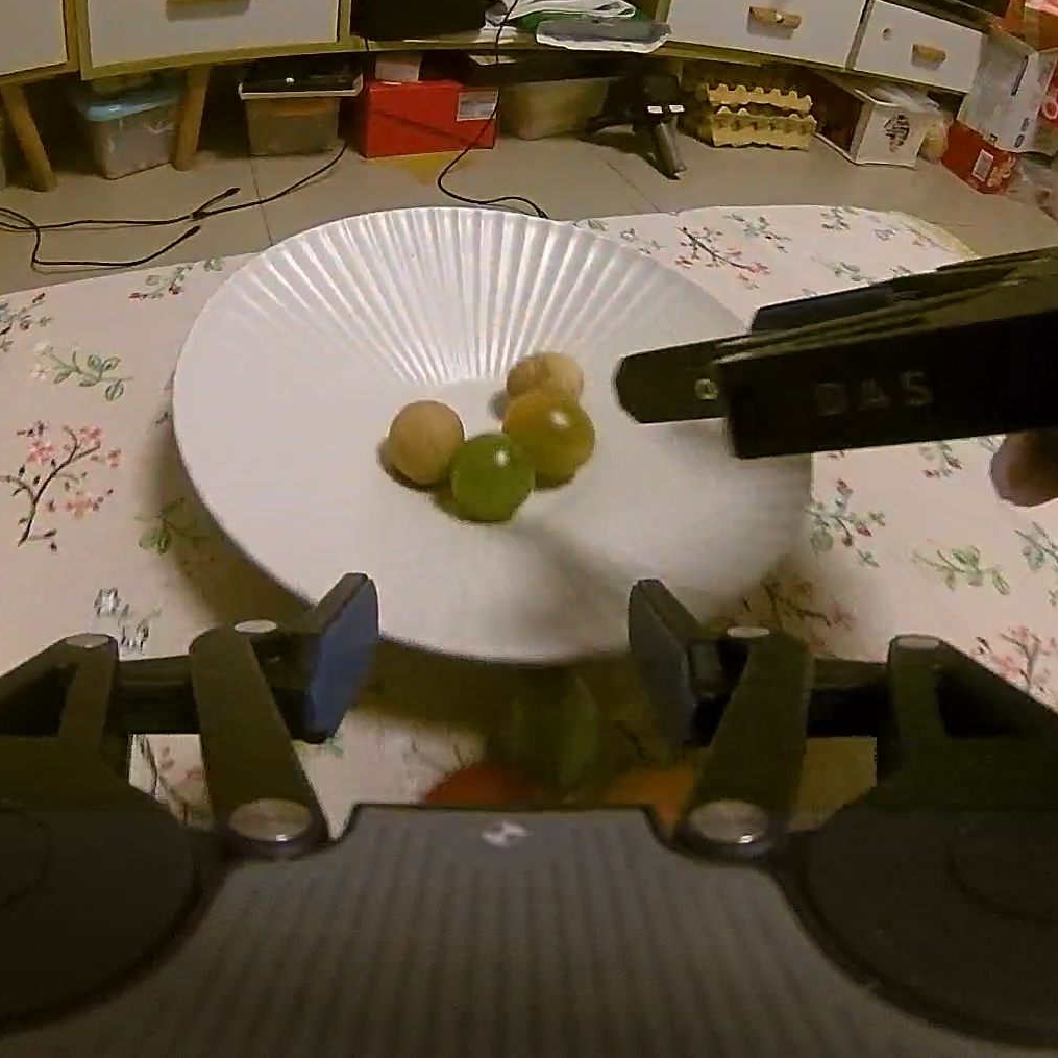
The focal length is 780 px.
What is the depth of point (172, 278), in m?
0.33
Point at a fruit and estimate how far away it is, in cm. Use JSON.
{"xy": [494, 476], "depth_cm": 24.2}
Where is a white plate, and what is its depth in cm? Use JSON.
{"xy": [361, 317], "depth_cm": 29.2}
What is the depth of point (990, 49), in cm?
142.7
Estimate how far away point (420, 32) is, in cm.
104.5
